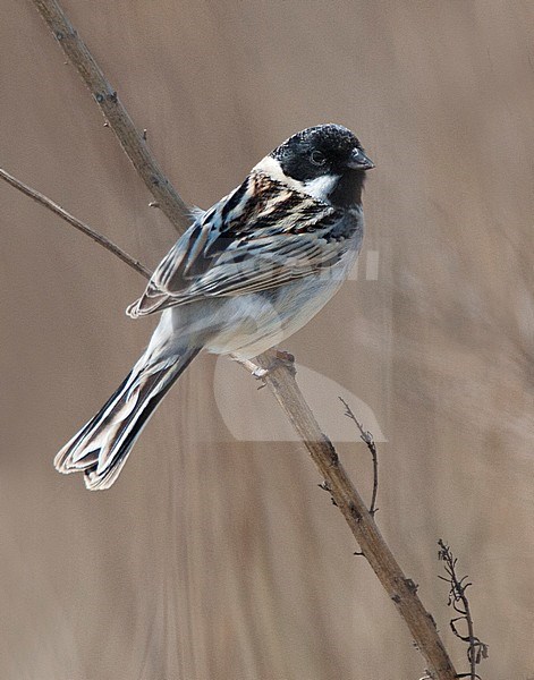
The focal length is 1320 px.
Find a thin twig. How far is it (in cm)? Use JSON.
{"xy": [462, 609], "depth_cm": 41.6}
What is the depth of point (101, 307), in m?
0.41
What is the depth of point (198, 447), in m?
0.41
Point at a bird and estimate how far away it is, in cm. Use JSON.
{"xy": [238, 280], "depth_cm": 37.2}
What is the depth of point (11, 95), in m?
0.41
